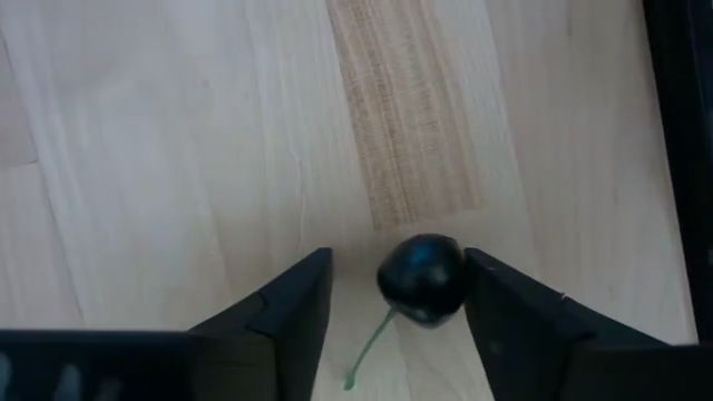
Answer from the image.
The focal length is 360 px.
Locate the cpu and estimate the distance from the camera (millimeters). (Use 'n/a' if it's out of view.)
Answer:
n/a
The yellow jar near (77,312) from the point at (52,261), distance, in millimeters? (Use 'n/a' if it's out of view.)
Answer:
n/a
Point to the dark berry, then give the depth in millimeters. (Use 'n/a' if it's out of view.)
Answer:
(422,280), 94 mm
